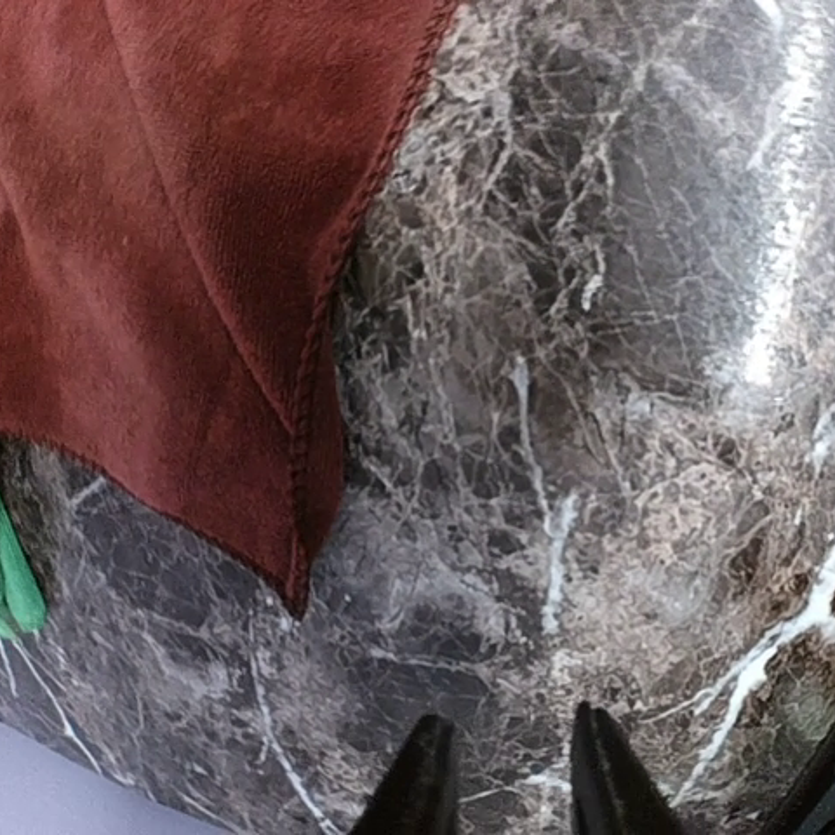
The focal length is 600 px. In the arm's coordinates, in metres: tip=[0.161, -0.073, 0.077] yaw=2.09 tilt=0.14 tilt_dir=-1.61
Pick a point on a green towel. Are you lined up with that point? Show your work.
Green towel: pixel (0, 595)
Going straight down, the gripper lands at: (543, 537)
Gap right in the picture ≈ -0.223 m
Gap up in the picture ≈ -0.044 m
Picture right, in the arm's axes = (cos(yaw), sin(yaw)) = (cos(2.09), sin(2.09)) = (-0.496, 0.868)
Picture up, in the arm's axes = (-sin(yaw), cos(yaw)) = (-0.868, -0.496)
Move = gap right × picture right + gap up × picture up = -0.223 × (-0.496, 0.868) + (-0.044) × (-0.868, -0.496) = (0.149, -0.172) m
Goal = tip + move = (0.161, -0.073) + (0.149, -0.172) = (0.310, -0.245) m
Length of the move = √(0.149² + (-0.172)²) = 0.228 m
Lined up (within 0.02 m)? 0.228 ≥ 0.02, so no
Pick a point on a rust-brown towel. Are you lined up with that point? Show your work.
Rust-brown towel: pixel (174, 160)
Going straight down, the gripper lands at: (543, 537)
Gap right in the picture ≈ -0.087 m
Gap up in the picture ≈ 0.103 m
Picture right, in the arm's axes = (cos(yaw), sin(yaw)) = (cos(2.09), sin(2.09)) = (-0.496, 0.868)
Picture up, in the arm's axes = (-sin(yaw), cos(yaw)) = (-0.868, -0.496)
Move = gap right × picture right + gap up × picture up = -0.087 × (-0.496, 0.868) + 0.103 × (-0.868, -0.496) = (-0.046, -0.127) m
Goal = tip + move = (0.161, -0.073) + (-0.046, -0.127) = (0.115, -0.200) m
Length of the move = √((-0.046)² + (-0.127)²) = 0.135 m
Lined up (within 0.02 m)? 0.135 ≥ 0.02, so no
